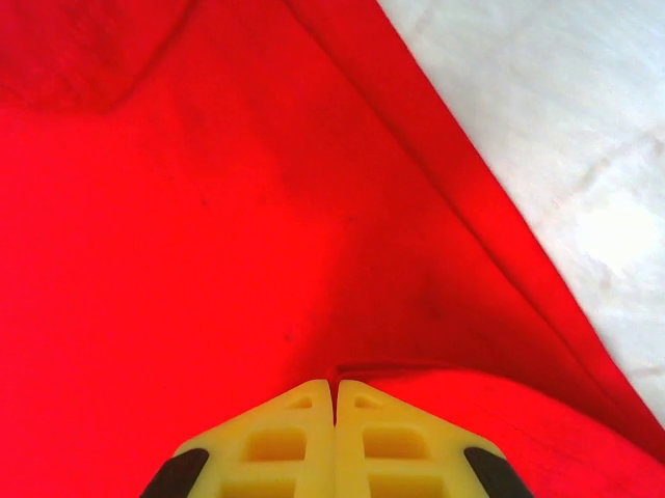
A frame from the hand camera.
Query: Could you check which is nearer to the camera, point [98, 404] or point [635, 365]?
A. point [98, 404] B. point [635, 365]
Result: B
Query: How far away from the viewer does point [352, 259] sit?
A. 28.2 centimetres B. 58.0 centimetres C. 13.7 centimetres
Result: C
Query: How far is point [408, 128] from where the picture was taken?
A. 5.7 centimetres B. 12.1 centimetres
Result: B
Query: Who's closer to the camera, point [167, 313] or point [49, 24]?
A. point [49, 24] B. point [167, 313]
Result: A
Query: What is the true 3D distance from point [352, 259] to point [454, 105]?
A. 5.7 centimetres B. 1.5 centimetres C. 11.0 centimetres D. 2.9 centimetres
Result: A
